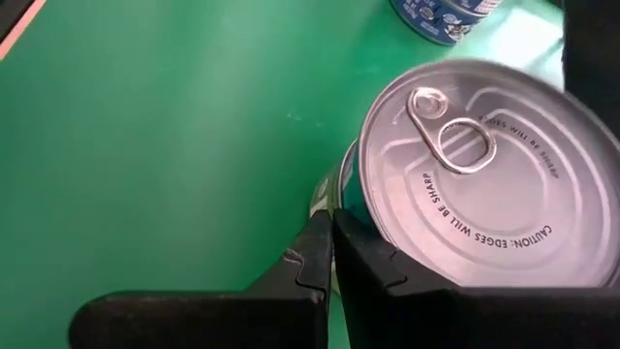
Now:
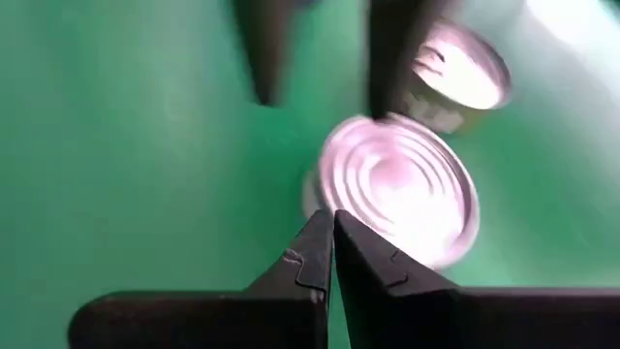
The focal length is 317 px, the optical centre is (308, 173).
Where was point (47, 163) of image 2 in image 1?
[162, 91]
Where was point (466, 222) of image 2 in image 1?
hidden
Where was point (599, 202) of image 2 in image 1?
out of view
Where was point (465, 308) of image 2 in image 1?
on the gripper
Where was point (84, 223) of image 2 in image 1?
[183, 164]
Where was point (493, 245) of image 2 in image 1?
hidden
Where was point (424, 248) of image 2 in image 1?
hidden
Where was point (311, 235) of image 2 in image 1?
on the gripper
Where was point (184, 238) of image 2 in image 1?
[274, 216]
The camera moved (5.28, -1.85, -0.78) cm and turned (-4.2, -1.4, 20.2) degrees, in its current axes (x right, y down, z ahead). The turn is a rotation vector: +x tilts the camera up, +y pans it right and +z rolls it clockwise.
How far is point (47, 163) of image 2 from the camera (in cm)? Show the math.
Same point in image 1: (162, 91)
Lens distortion: small
Corrected for the turn = (162, 91) rotated by (4.2, 1.4, -20.2) degrees = (146, 122)
Shift in x = 146 - 47 = 99 px
Pixels from centre = 146 - 308 = -162 px
Depth = (focal length · move right - pixels from centre · move ahead) / shift = (317 · 5.28 - (-162) · (-0.78)) / 99 = (1673.76 - 126.36) / 99 = 1547.4 / 99 = 15.6 cm
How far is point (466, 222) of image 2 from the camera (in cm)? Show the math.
Same point in image 1: hidden, so can't triangulate
Depth by eye ≈ 15.2 cm
